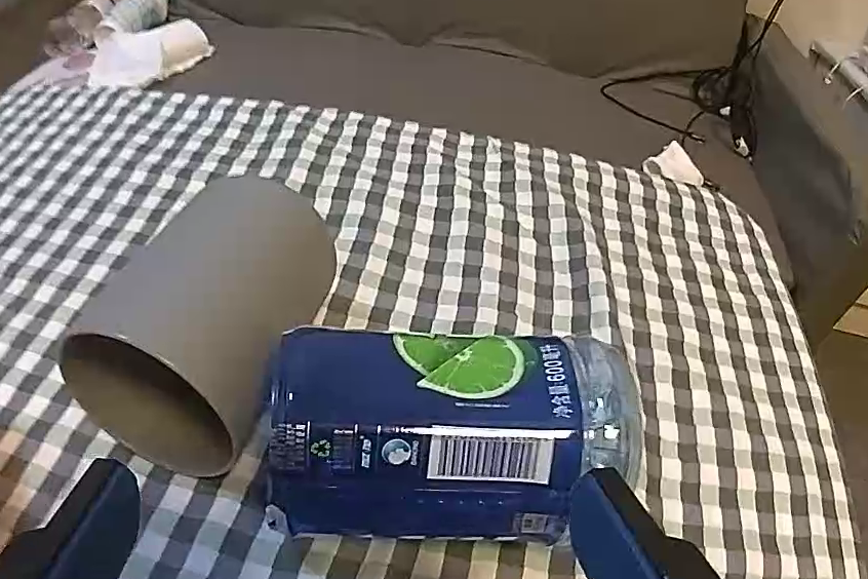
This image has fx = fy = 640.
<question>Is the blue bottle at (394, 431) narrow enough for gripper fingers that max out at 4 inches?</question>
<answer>yes</answer>
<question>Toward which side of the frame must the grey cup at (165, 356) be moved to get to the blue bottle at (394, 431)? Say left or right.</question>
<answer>right</answer>
